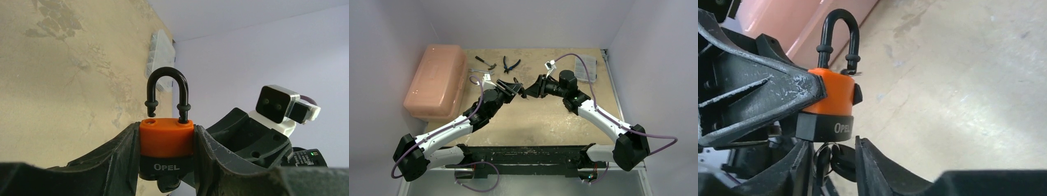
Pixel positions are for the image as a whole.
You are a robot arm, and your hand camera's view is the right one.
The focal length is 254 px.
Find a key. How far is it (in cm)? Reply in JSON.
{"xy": [836, 161], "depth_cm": 16.1}
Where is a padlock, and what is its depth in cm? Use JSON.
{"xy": [835, 99], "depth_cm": 15.2}
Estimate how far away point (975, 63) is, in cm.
35.5
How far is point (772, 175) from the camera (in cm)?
8.0
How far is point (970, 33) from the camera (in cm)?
37.5
